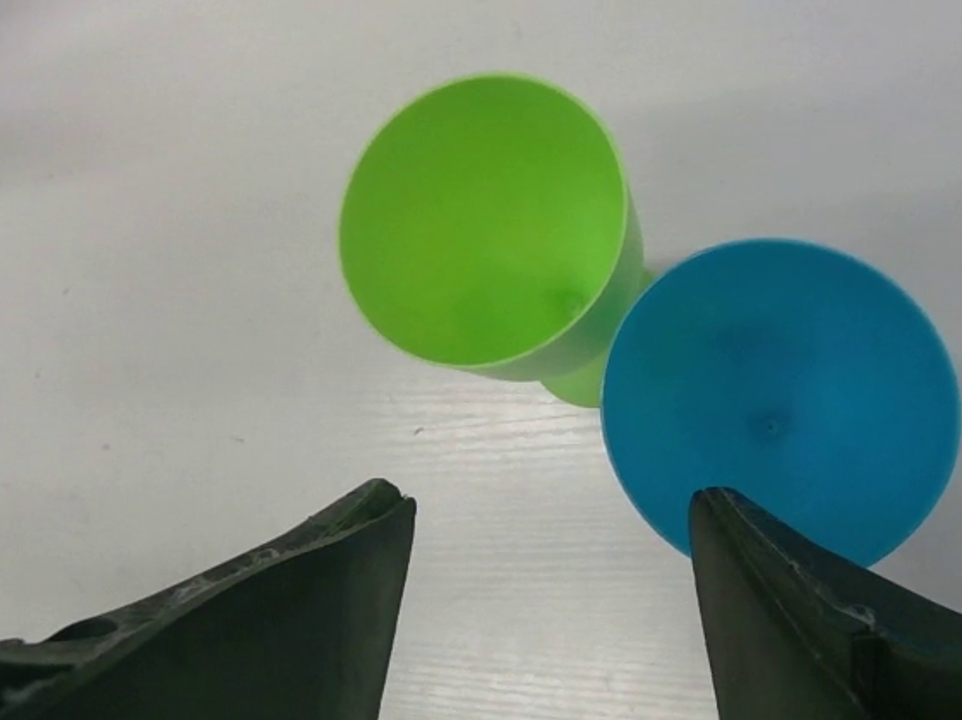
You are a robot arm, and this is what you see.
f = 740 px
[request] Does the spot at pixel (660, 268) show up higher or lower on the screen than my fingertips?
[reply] In the 2D image, the spot at pixel (660, 268) appears higher than the fingertips.
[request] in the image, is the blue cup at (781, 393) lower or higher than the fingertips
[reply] In the image, the blue cup at (781, 393) appears higher than the fingertips.
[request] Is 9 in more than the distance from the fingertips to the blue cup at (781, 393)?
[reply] Yes.
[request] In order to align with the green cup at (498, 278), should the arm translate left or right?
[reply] It's left for the green cup at (498, 278).
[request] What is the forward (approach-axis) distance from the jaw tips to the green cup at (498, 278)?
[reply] Something like 4.9 in.
